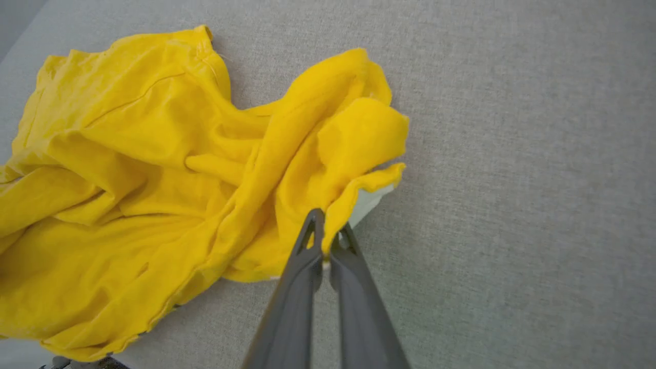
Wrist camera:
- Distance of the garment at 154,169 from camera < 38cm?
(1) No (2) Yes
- 2
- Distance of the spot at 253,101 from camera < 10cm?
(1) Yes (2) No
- 2
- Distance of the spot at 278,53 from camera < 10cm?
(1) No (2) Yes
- 1
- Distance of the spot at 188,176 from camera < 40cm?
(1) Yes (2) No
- 1
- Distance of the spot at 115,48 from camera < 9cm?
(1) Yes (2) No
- 2
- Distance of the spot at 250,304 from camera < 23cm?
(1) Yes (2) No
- 1
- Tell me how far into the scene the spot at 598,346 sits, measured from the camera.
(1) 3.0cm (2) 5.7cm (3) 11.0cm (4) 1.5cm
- 3
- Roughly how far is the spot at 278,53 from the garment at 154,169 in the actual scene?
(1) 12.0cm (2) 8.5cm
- 1
